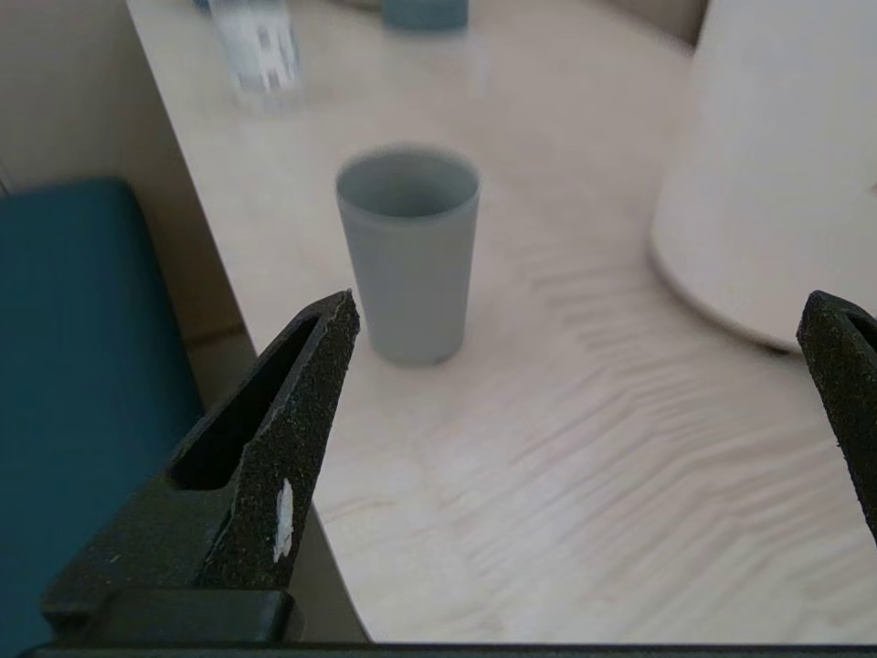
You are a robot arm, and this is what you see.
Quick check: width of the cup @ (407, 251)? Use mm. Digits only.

65

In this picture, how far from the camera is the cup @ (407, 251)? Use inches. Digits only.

11.6

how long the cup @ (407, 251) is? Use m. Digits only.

0.126

